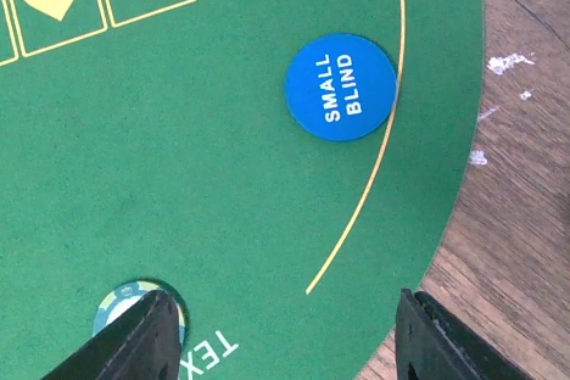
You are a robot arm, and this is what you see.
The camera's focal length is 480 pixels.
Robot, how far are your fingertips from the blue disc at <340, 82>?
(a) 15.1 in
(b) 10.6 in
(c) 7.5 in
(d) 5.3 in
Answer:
(d) 5.3 in
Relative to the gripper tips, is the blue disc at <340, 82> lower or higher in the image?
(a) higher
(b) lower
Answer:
(a) higher
